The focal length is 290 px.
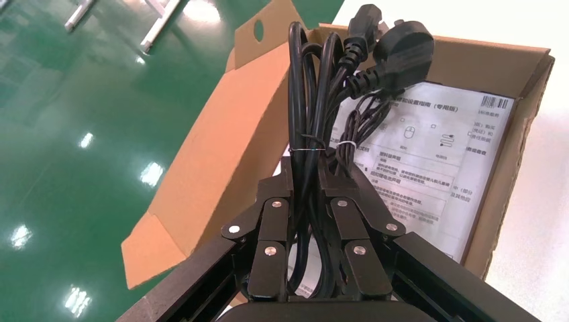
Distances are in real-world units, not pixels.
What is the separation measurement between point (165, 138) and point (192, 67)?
0.449 meters

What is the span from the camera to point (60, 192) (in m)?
1.586

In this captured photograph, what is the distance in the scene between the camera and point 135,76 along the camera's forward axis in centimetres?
176.2

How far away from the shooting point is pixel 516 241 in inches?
28.61

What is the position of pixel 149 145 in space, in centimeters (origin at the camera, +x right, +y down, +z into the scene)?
(-71.4, -10.2, 153.8)

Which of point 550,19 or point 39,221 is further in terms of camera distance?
point 39,221

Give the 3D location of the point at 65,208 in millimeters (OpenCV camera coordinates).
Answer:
(-1167, 232, 1536)

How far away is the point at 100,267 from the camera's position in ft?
4.461

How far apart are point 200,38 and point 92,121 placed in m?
0.804

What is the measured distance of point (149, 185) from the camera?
1.449 metres

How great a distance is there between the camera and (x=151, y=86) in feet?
5.554

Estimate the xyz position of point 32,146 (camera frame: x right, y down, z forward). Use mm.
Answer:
(-1550, -111, 1774)

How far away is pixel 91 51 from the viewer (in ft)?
6.462

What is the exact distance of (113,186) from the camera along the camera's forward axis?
150.7 centimetres

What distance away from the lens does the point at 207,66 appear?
1.628 m

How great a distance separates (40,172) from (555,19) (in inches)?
94.96

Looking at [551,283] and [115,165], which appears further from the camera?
[115,165]

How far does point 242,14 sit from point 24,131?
1.571m

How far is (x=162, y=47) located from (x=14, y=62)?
1308 millimetres

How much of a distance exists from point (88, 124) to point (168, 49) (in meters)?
0.653

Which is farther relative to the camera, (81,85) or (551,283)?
(81,85)
